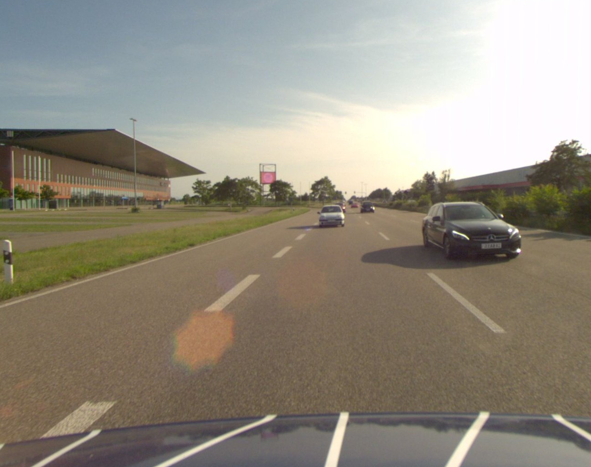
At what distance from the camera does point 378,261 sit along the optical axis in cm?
1137

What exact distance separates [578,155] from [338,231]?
50.3m

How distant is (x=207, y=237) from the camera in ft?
67.0

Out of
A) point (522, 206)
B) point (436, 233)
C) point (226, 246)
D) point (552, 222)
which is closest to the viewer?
point (436, 233)

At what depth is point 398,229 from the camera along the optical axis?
74.8 feet

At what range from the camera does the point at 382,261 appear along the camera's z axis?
1130 centimetres

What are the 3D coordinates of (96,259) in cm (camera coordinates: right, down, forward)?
(-649, 82, 1480)

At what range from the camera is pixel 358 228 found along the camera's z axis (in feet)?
82.1

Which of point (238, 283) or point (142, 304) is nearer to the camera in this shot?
point (142, 304)

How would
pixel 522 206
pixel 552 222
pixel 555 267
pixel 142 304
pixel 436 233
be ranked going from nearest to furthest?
pixel 142 304 < pixel 555 267 < pixel 436 233 < pixel 552 222 < pixel 522 206

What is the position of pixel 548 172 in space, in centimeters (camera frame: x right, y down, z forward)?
(3668, -875, 5513)

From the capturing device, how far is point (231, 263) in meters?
12.4

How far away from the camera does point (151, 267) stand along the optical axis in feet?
40.9

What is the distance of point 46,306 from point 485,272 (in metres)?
8.71

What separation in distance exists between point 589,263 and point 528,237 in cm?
686

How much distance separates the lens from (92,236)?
3320 cm

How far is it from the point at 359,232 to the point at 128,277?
13.6 metres

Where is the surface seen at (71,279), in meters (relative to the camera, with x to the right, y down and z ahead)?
(-4.99, 1.00, 10.19)

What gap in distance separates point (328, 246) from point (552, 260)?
775 cm

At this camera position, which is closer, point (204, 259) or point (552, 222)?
point (204, 259)

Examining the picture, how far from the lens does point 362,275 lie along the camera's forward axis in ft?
30.6

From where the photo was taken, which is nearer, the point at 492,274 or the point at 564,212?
the point at 492,274

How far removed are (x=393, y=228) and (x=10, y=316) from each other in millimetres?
19027
